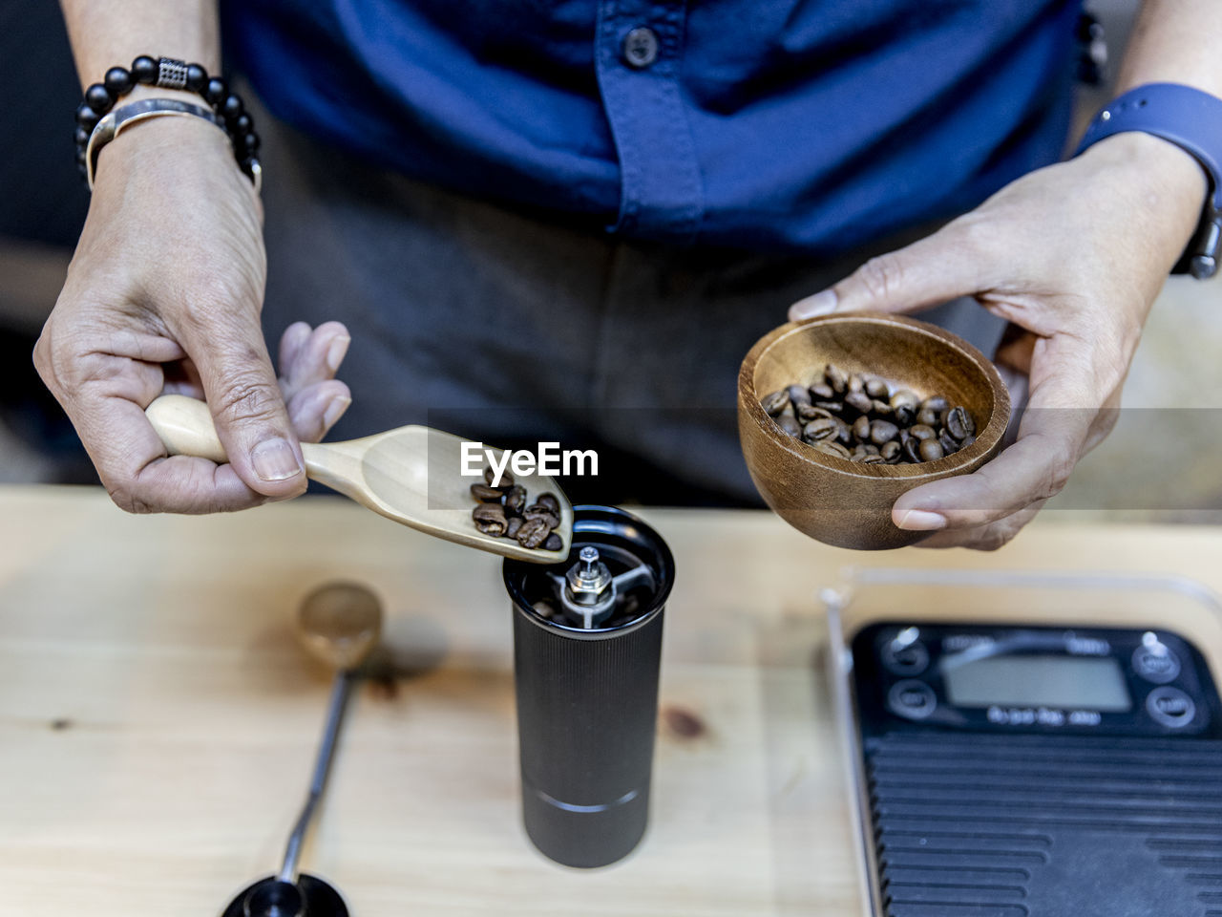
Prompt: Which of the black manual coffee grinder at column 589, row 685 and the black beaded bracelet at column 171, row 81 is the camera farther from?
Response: The farther one is the black beaded bracelet.

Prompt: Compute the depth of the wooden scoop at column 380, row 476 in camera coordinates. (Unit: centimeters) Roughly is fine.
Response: That's 49 centimeters.

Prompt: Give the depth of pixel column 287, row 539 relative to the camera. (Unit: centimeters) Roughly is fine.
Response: The camera is 64 centimeters from pixel column 287, row 539.

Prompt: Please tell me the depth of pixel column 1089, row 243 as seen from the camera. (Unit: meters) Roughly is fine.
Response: About 0.54 meters.

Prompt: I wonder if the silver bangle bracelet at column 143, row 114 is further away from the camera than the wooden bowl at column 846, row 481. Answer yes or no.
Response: Yes

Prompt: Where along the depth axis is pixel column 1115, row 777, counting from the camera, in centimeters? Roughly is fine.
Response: 52 centimeters or so.

